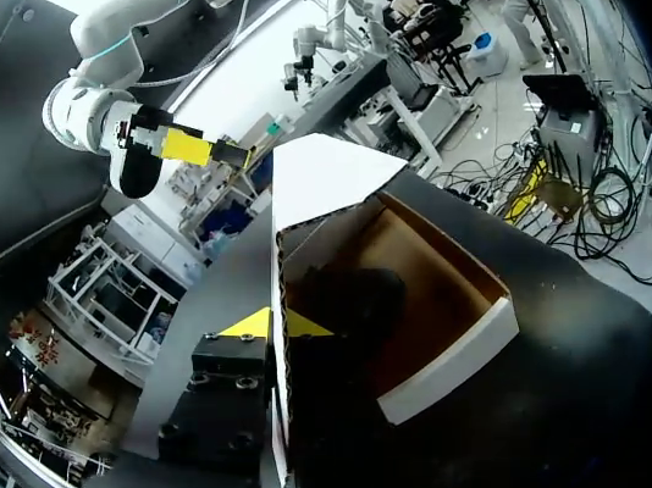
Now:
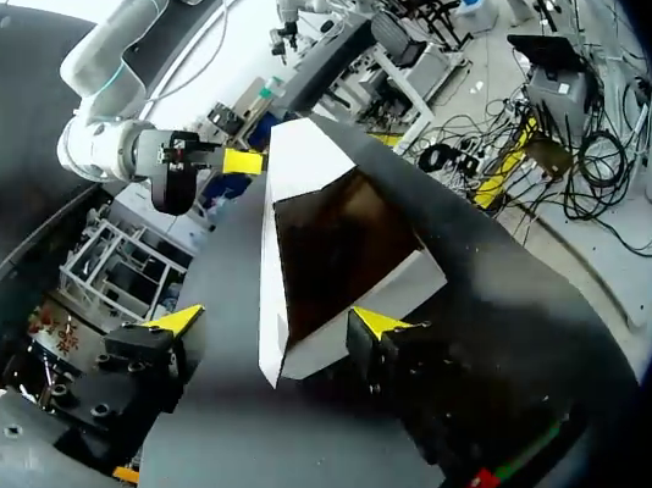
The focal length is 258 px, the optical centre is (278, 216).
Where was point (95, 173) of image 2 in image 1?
moved
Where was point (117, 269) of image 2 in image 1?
[107, 290]
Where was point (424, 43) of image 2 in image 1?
[435, 86]
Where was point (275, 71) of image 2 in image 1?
[284, 108]
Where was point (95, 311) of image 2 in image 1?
[79, 329]
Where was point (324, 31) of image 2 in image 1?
[336, 71]
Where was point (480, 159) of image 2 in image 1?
[489, 204]
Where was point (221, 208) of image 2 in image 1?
[218, 242]
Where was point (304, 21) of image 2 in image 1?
[321, 56]
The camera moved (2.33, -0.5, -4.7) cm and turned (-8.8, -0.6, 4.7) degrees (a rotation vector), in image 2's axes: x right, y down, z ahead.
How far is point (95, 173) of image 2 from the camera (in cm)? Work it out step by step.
Same point in image 1: it moved, so can't triangulate
Depth ≈ 35.1 cm
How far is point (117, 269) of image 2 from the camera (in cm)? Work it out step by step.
Same point in image 1: (107, 290)
Lens distortion: too large to triangulate
Depth ≈ 294.0 cm
